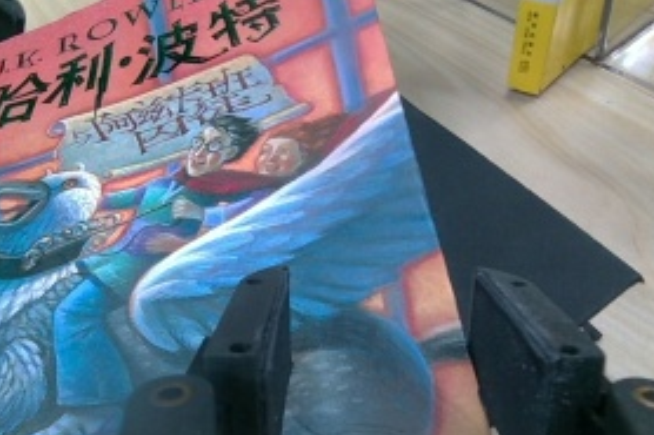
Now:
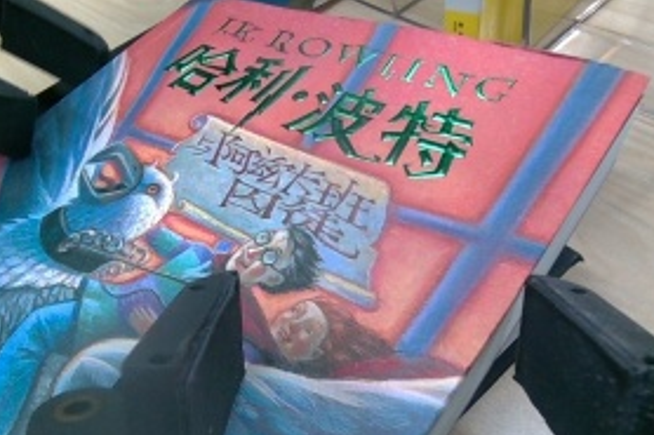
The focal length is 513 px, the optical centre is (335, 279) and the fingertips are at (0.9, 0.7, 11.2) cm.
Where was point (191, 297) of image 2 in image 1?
[252, 291]
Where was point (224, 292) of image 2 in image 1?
[280, 285]
